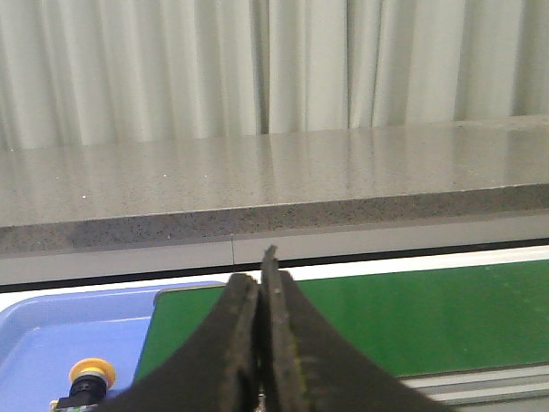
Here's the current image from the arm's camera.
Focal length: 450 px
<question>which direction does the green conveyor belt at (403, 318) need to be dragged to reach the button at (89, 382), right or left?
[1] right
[2] left</question>
<answer>[2]</answer>
<question>The blue tray at (24, 354) stays put; if you carried the green conveyor belt at (403, 318) there, would you move it right or left across the image?
[1] right
[2] left</question>
<answer>[2]</answer>
<question>Would the fingertips end up beyond the blue tray at (24, 354) if the gripper moved forward exactly 30 inches?
[1] Yes
[2] No</question>
<answer>[1]</answer>
<question>To bring the green conveyor belt at (403, 318) over to the button at (89, 382), does the robot need to move it down or up in the image?
[1] down
[2] up</question>
<answer>[1]</answer>
